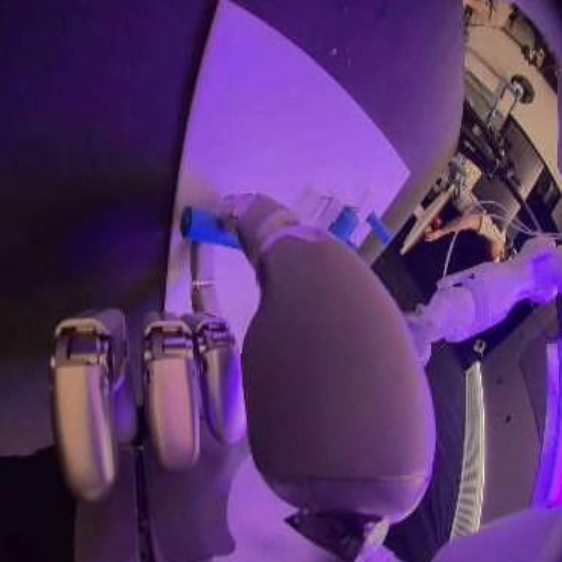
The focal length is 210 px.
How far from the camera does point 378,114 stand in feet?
0.496

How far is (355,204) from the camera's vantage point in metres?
0.243

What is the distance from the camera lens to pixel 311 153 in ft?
0.439

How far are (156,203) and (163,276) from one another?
1.90 inches

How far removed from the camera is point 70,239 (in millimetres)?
60

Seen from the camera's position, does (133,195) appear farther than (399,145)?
No

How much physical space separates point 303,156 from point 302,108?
0.030m

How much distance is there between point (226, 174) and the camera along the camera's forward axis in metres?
0.102

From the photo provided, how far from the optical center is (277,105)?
9.3 centimetres

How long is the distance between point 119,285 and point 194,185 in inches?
2.65

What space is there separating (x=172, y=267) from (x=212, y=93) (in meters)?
0.087

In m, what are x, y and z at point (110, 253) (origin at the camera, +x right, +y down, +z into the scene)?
(-0.088, -0.013, 0.082)

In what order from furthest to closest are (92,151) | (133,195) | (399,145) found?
1. (399,145)
2. (133,195)
3. (92,151)

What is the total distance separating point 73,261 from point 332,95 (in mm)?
165

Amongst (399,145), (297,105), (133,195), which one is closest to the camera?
(133,195)

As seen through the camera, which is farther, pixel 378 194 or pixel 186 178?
pixel 378 194

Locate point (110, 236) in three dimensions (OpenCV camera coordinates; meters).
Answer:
(-0.083, -0.019, 0.077)

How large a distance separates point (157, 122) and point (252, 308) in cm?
19.5

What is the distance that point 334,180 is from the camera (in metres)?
0.177

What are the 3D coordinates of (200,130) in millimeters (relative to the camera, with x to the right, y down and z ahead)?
(-33, -54, 76)

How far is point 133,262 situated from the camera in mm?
96

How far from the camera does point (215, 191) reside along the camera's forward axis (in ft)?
0.343

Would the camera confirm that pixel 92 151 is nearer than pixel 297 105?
Yes
